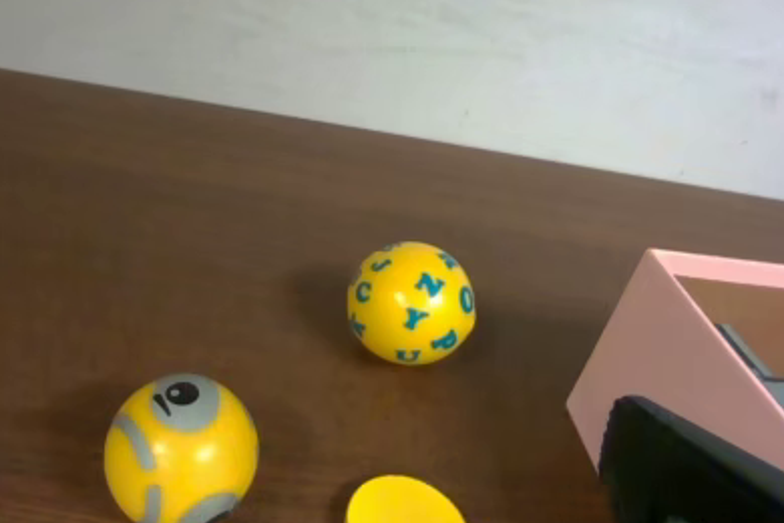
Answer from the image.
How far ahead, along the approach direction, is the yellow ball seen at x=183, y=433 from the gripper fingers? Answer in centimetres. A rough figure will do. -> 10 cm
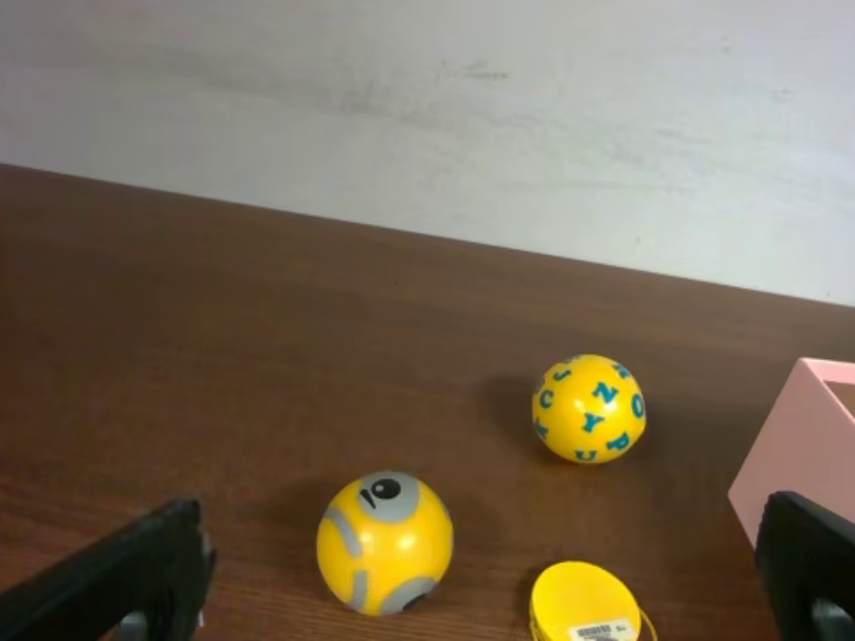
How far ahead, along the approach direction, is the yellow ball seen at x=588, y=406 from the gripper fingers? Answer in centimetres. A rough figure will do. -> 19 cm
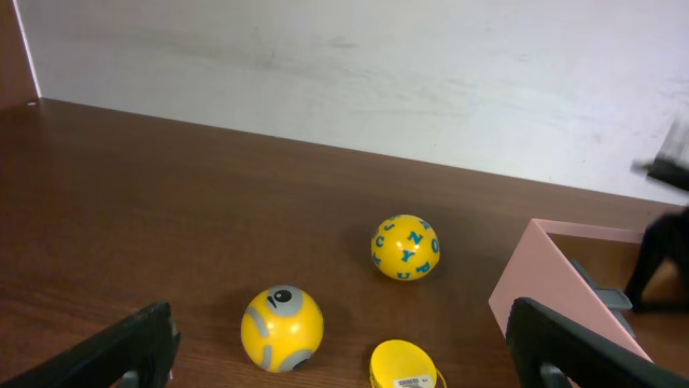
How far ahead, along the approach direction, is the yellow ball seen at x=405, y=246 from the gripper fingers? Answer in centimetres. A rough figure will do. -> 20 cm
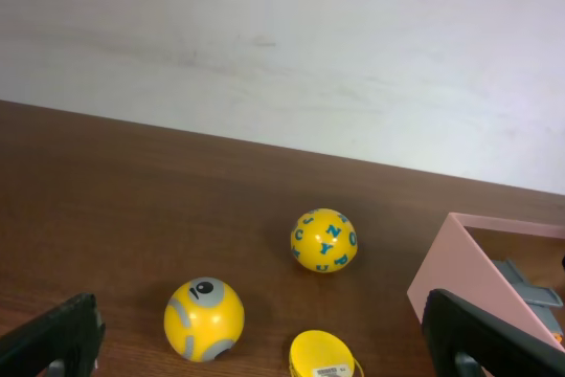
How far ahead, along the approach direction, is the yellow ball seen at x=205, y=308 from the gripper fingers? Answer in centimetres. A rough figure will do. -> 10 cm
